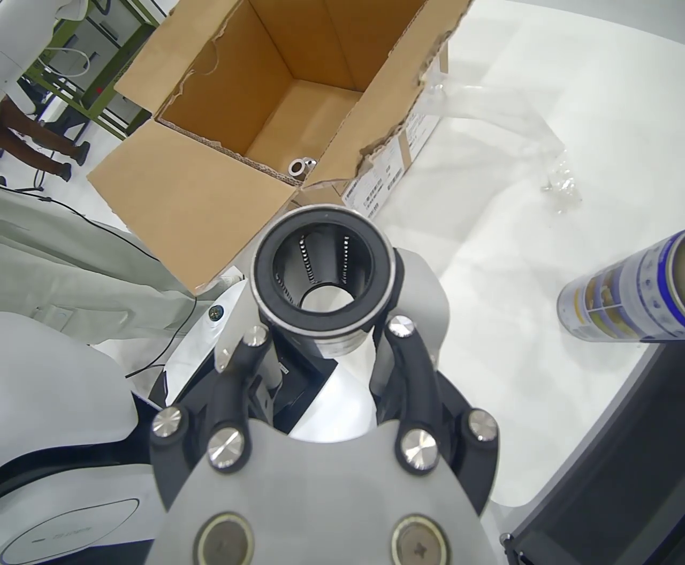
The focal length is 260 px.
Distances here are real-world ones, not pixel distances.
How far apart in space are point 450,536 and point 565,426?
0.300 metres

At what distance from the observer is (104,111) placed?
5.155ft

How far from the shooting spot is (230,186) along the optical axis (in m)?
0.241

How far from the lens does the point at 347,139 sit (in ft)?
0.676

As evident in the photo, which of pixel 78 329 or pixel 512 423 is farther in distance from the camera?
pixel 78 329

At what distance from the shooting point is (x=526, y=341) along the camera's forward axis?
25.8cm

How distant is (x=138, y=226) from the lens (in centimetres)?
24.7

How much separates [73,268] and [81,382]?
1.462 ft

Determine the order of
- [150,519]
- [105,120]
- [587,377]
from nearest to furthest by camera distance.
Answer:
[587,377] < [150,519] < [105,120]

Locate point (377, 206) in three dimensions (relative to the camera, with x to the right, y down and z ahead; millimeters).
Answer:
(61, -86, 338)

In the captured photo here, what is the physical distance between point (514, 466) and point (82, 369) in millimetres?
497

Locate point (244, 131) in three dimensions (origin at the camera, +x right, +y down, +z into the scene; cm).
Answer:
(-15.6, -25.3, 45.8)

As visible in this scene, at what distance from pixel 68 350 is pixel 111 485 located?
16.7 cm

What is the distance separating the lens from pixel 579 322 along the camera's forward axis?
0.212 m

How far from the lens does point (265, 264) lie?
9.2 centimetres

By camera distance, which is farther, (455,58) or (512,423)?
(455,58)

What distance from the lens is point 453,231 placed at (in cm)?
31.4

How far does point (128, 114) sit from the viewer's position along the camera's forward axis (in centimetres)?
168.4

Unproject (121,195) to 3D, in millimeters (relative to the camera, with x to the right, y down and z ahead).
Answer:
(-232, -85, 277)

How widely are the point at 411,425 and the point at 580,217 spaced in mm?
336

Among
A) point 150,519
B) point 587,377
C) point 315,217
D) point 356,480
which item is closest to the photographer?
point 356,480

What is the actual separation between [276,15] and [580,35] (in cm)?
42.6

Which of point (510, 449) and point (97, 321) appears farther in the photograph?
point (97, 321)
